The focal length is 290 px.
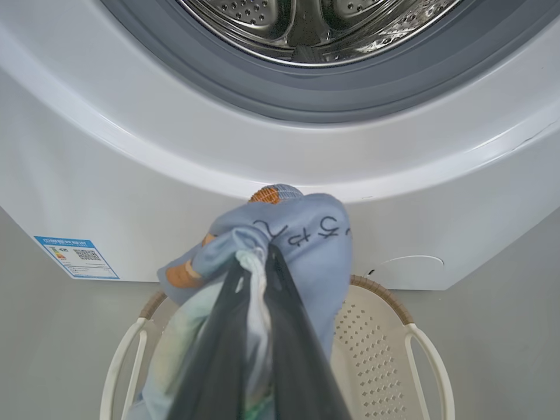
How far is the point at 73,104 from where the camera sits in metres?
0.184

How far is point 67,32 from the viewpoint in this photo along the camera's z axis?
0.150 meters

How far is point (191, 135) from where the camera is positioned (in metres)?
0.218

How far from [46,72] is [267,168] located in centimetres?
16.7

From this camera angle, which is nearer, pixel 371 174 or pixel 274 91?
pixel 274 91

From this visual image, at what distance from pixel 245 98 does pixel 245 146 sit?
4.4cm

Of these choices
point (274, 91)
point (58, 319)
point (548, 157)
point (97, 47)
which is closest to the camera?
point (97, 47)

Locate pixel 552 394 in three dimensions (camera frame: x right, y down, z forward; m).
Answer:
(0.376, 0.254, 0.395)

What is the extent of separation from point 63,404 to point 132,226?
0.239 meters

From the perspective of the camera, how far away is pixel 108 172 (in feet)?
0.739

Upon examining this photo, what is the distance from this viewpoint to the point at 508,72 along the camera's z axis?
7.71 inches

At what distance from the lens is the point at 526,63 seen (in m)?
0.190

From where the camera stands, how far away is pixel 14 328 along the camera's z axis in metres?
0.361

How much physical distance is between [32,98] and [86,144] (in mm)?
42

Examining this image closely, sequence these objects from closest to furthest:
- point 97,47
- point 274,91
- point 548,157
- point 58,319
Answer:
point 97,47
point 274,91
point 548,157
point 58,319

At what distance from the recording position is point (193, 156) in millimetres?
235

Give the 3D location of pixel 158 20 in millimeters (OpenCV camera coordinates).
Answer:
(-71, -111, 160)

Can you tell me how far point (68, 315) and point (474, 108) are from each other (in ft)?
1.692

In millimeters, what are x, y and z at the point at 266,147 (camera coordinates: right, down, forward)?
(-11, -51, 236)

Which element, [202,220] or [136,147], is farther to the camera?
[202,220]

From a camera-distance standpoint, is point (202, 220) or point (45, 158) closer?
point (45, 158)

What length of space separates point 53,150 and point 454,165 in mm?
322

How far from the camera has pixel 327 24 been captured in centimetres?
42.1
